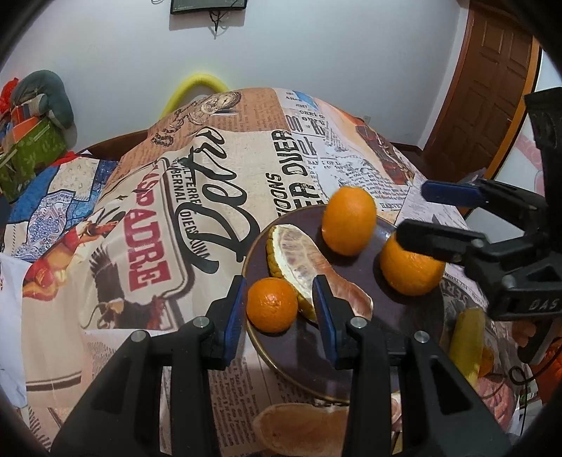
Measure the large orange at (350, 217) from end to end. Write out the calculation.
True span ≈ 6.1 cm
Edges: (334, 252), (364, 190)
Apparent span = √((364 - 334)² + (252 - 190)²) = 69 px
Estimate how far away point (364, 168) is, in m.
0.35
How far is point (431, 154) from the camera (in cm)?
173.7
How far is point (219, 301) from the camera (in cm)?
9.6
